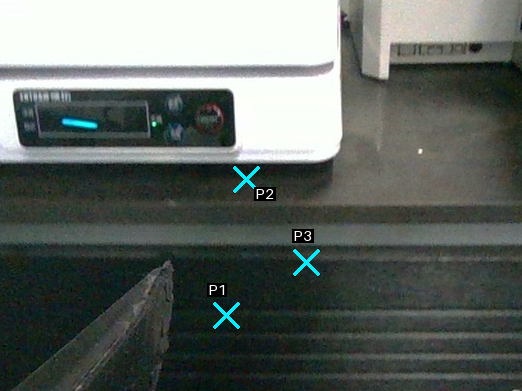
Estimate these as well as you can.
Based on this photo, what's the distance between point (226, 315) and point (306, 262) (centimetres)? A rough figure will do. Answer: 7
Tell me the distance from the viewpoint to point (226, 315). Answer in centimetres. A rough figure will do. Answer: 36
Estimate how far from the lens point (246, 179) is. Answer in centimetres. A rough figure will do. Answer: 34
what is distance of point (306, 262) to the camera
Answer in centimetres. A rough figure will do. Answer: 34
